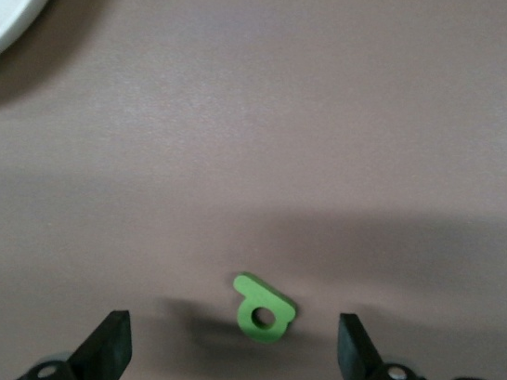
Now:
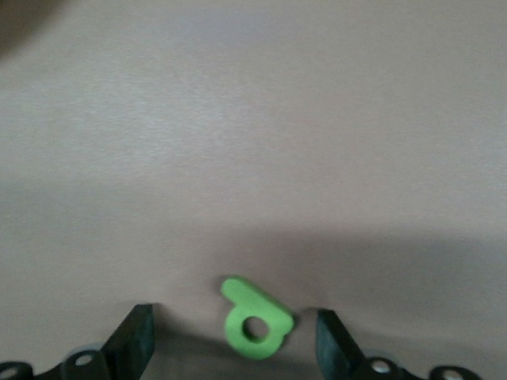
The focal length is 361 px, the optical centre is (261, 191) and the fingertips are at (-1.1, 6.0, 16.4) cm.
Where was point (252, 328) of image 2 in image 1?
[260, 317]
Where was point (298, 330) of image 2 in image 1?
[301, 318]
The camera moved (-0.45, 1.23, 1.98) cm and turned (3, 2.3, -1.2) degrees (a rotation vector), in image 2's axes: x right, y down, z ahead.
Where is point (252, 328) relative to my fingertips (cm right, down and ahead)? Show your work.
Match in image 1: (260, 317)
Lens distortion: small, but the shift is too small to rely on once the turn is undone
Depth ≈ 14.9 cm
Right of the camera = (x - centre x) × depth / focal length = (252 - 261) × 14.9 / 361 = -0.4 cm
Down from the camera = (y - centre y) × depth / focal length = (328 - 191) × 14.9 / 361 = 5.7 cm
Offset = (right, down, depth) - fingertips = (-0.4, 5.7, 14.9) - (-1.1, 6.0, 16.4) = (0.7, -0.3, -1.5) cm
If I closed now, would that point be between the fingertips? yes
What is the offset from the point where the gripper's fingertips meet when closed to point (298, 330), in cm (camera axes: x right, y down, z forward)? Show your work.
Match in image 1: (301, 318)
Lens distortion: small
With the camera's turn undone = (301, 318) rotated by (-3, -2.3, 1.2) degrees = (284, 340)
Parallax in x = 284 - 298 = -14 px
Pixels from centre = 284 - 261 = 23 px
Depth = (focal length × move right - pixels from centre × move ahead) / parallax = (361 × (-0.45) - 23 × 1.98) / (-14) = (-162.45 - 45.54) / (-14) = -207.99 / (-14) = 14.9 cm
Right of the camera = (x - centre x) × depth / focal length = (298 - 261) × 14.9 / 361 = 1.5 cm
Down from the camera = (y - centre y) × depth / focal length = (330 - 191) × 14.9 / 361 = 5.7 cm
Offset = (right, down, depth) - fingertips = (1.5, 5.7, 14.9) - (-1.1, 6.0, 16.4) = (2.6, -0.3, -1.5) cm
If I closed now, would that point be between the fingertips? maybe
